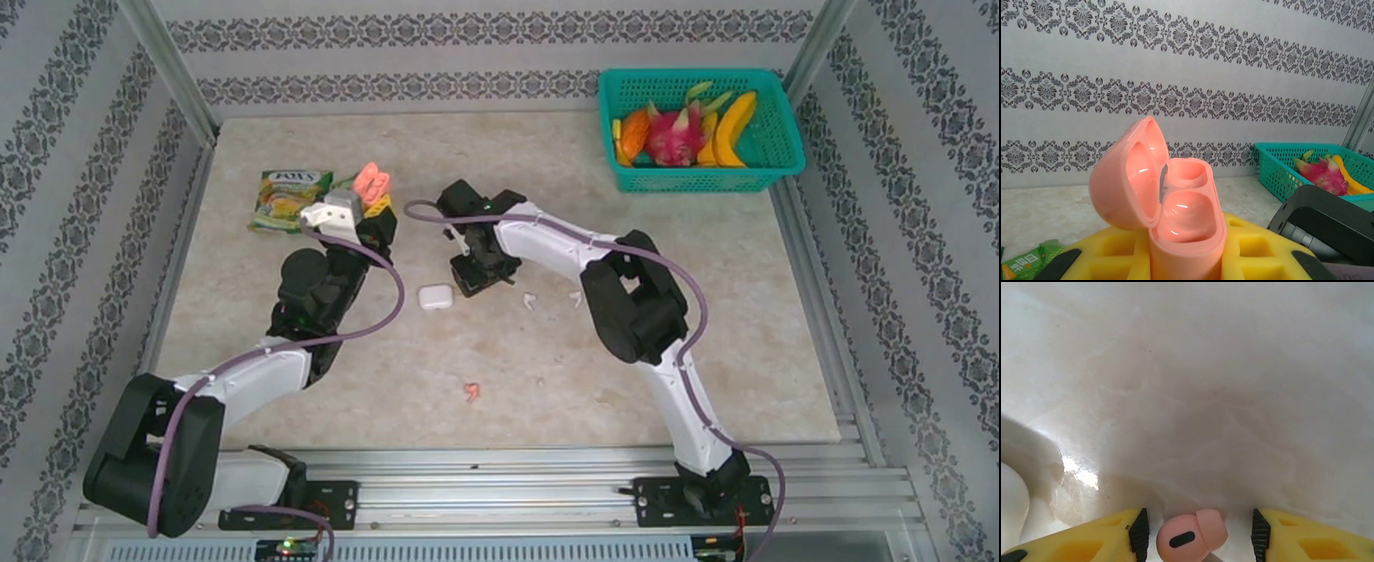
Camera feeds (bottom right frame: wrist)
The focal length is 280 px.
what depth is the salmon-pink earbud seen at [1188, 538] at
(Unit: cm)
The camera is 8.6 cm from the salmon-pink earbud seen at [1188, 538].
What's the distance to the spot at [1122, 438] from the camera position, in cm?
Roughly 8.7 cm from the viewpoint.
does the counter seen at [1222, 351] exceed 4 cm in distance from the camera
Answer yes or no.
yes
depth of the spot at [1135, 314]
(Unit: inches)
About 3.1 in from the camera.
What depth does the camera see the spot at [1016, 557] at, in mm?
63 mm or so.
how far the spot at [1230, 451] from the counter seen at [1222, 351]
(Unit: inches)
I'd say 1.2 in.
